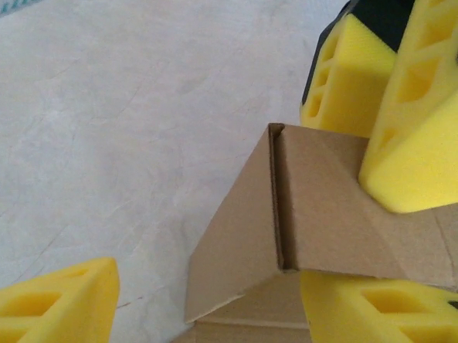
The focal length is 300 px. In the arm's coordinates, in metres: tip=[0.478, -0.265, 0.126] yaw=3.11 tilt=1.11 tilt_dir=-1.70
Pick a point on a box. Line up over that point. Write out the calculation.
Box: at (296, 212)
Going straight down, the gripper lands at: (172, 324)
Offset right in the image ≈ 0.014 m
Offset up in the image ≈ 0.004 m
Image right, in the arm's axes = (cos(yaw), sin(yaw)) = (cos(3.11), sin(3.11)) = (-1.000, 0.032)
Image up, in the arm's axes = (-sin(yaw), cos(yaw)) = (-0.032, -1.000)
Move = offset right × image right + offset up × image up = 0.014 × (-1.000, 0.032) + 0.004 × (-0.032, -1.000) = (-0.014, -0.004) m
Target = tip + move = (0.478, -0.265) + (-0.014, -0.004) = (0.464, -0.269) m
Distance to move = √((-0.014)² + (-0.004)²) = 0.015 m
Lined up before moving (within 0.02 m)? 0.015 < 0.02, so yes
